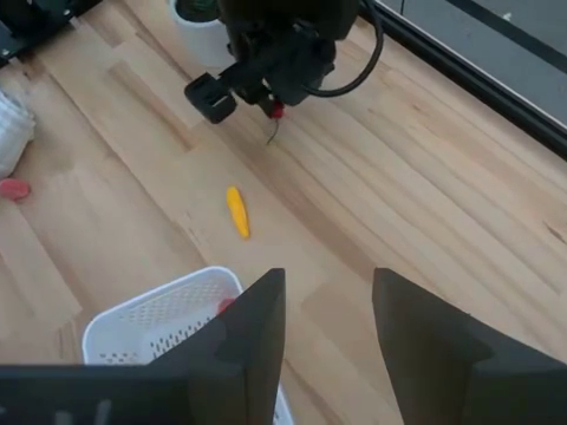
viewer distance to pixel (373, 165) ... 0.463 metres
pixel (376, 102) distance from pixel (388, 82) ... 0.036 metres
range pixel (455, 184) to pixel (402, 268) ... 0.122 metres
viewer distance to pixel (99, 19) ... 0.618 metres
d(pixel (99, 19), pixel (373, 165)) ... 0.499 metres
